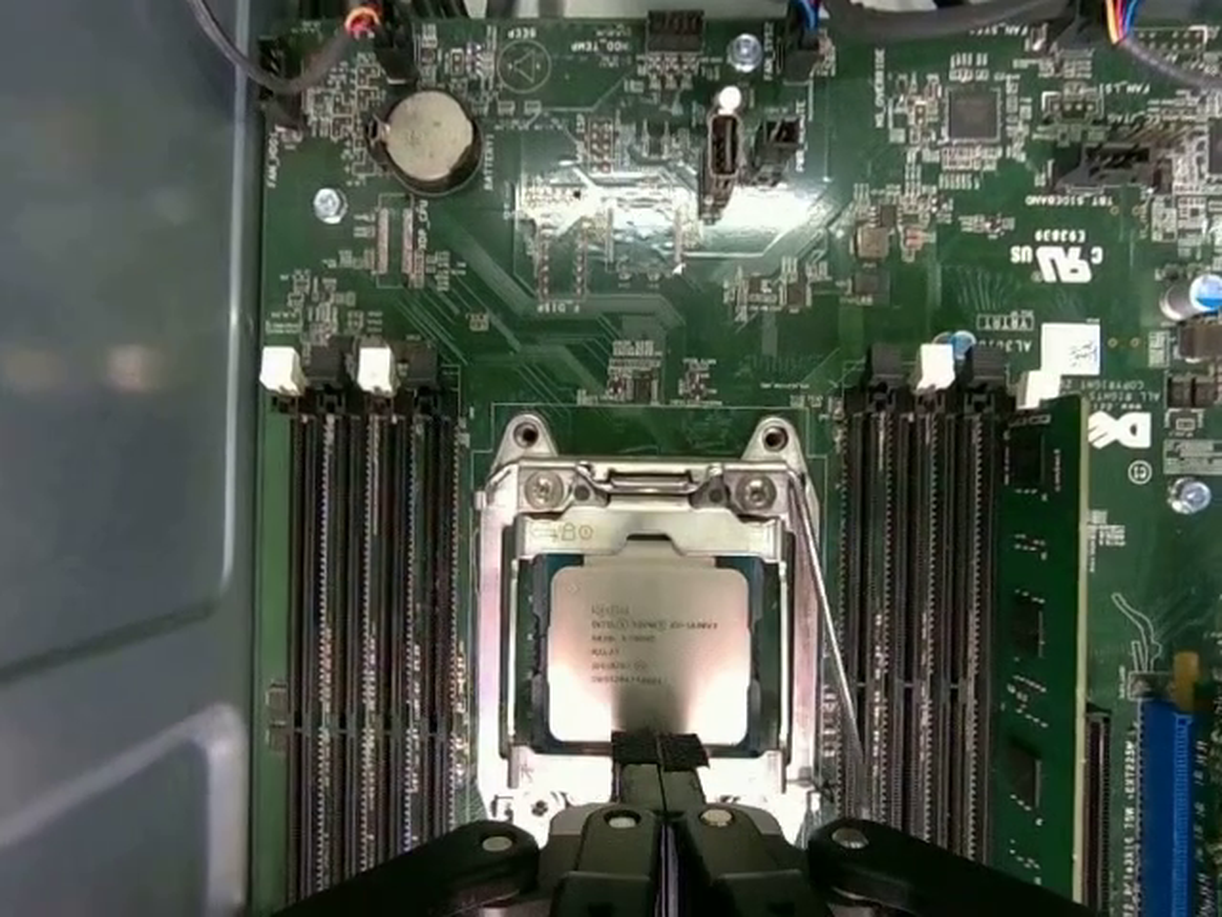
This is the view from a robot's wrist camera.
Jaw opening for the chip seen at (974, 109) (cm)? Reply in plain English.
The real width of the chip seen at (974, 109) is roughly 1.2 cm.
